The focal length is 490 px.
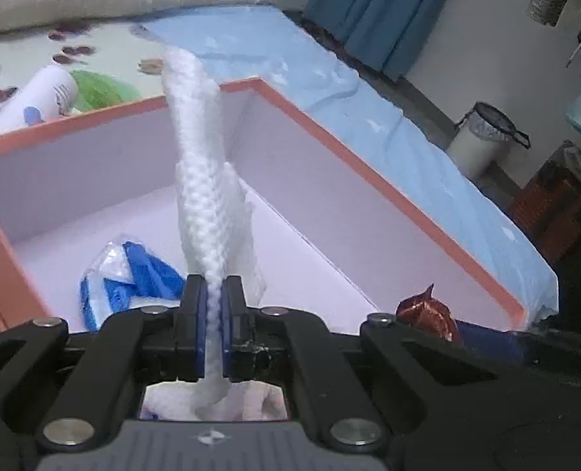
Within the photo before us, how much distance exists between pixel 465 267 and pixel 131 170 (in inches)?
11.97

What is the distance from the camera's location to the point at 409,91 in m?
2.369

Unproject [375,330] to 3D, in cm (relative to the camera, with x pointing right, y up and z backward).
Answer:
(1.8, -2.0, -10.2)

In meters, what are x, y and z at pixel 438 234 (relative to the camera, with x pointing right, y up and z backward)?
(0.128, -0.002, -0.407)

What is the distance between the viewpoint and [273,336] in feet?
0.357

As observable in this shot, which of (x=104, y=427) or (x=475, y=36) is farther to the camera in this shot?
(x=475, y=36)

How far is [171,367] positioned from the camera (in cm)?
9.7

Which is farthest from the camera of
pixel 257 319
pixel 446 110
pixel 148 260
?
pixel 446 110

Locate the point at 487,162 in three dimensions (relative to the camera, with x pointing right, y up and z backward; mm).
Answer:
(888, 298, -2039)

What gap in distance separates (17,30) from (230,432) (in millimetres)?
656

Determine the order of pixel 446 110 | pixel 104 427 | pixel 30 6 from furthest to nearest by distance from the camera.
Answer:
1. pixel 446 110
2. pixel 30 6
3. pixel 104 427

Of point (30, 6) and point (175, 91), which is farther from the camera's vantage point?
point (30, 6)

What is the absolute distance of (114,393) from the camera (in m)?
0.070

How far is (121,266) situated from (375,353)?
0.299 m

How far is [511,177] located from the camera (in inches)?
84.46

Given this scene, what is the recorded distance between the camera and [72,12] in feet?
1.865

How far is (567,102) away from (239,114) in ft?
6.387

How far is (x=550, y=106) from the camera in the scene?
75.68 inches

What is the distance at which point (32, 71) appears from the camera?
496mm

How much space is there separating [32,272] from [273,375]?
31.5 centimetres

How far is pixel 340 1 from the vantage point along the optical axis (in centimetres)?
227.3

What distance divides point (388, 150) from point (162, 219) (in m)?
0.402

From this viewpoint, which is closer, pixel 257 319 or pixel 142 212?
pixel 257 319
